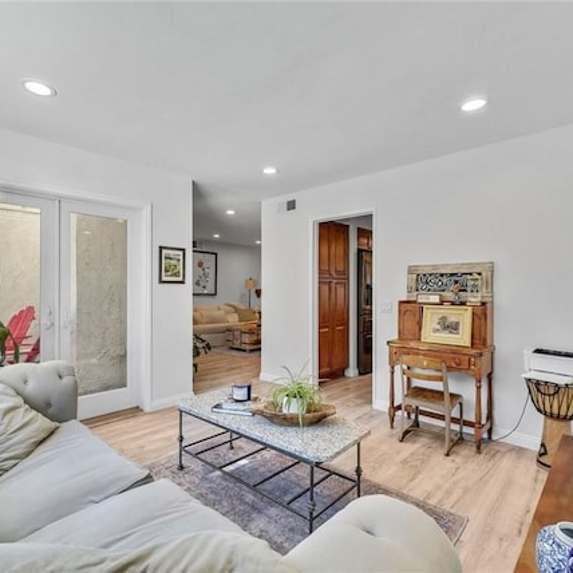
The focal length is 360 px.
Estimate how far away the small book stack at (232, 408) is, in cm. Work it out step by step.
Edge pixels: (211, 407), (252, 411)
Real size ~ 26.3 cm
Size in the image = sqrt((252 - 211)**2 + (411 - 407)**2) = 41 px
Depth = focal length * real size / size in the image = 360 * 26.3 / 41 = 230.9 cm
